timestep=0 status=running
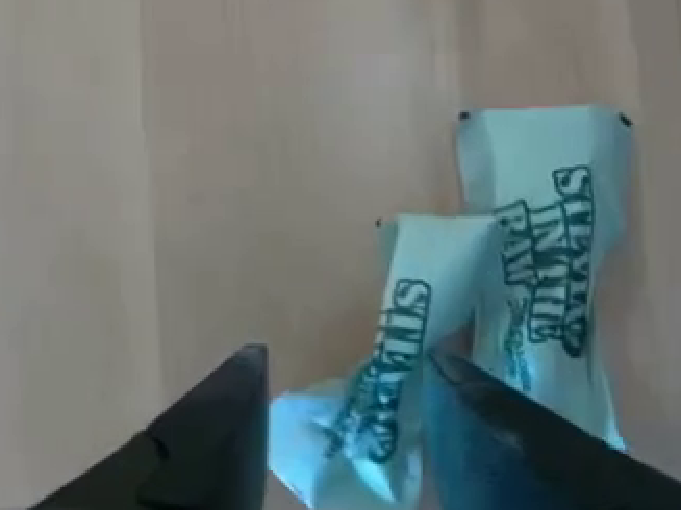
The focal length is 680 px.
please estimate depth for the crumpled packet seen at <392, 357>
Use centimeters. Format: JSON {"result_cm": 11.0}
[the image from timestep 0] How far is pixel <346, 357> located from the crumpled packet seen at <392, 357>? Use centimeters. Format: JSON {"result_cm": 1.3}
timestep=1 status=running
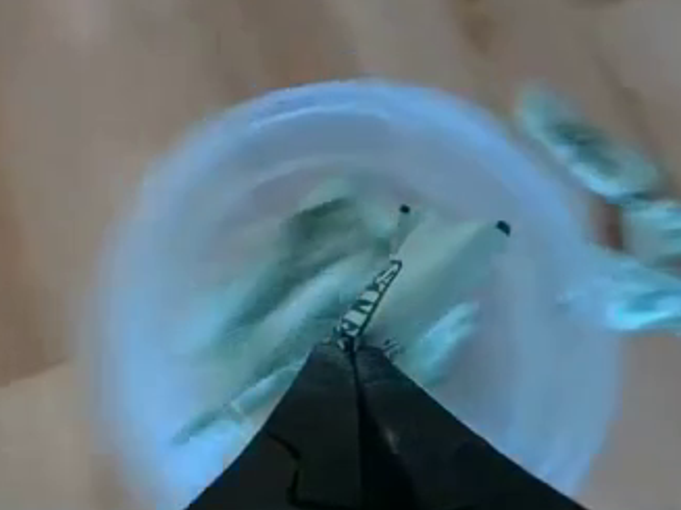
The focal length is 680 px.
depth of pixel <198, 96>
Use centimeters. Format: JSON {"result_cm": 24.5}
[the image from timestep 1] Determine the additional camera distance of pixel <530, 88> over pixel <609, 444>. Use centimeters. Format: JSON {"result_cm": 3.8}
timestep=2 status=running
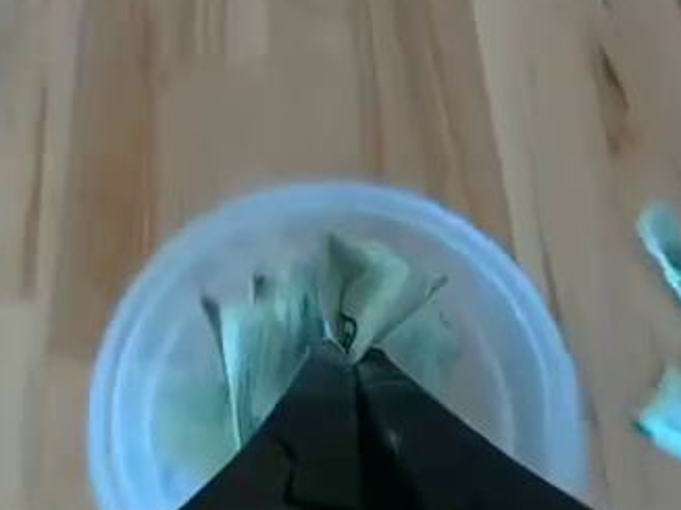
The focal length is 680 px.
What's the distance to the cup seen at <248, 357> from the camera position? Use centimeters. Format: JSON {"result_cm": 15.1}
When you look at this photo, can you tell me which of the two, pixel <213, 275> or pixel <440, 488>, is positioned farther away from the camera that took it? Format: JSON {"result": "pixel <213, 275>"}
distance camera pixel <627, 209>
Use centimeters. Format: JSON {"result_cm": 26.6}
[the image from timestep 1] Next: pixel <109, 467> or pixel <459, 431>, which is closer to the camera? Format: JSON {"result": "pixel <459, 431>"}
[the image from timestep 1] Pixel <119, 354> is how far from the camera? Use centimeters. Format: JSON {"result_cm": 21.3}
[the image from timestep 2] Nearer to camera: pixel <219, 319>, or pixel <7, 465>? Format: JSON {"result": "pixel <219, 319>"}
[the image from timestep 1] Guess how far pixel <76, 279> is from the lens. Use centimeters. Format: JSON {"result_cm": 21.8}
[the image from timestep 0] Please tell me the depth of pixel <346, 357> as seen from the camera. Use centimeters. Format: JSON {"result_cm": 12.1}
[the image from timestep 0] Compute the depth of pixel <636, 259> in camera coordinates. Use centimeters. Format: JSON {"result_cm": 12.3}
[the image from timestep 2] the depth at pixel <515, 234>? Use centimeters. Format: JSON {"result_cm": 25.8}
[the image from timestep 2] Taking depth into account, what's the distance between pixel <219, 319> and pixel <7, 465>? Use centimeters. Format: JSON {"result_cm": 11.4}
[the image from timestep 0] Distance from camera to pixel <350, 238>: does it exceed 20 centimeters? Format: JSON {"result": false}
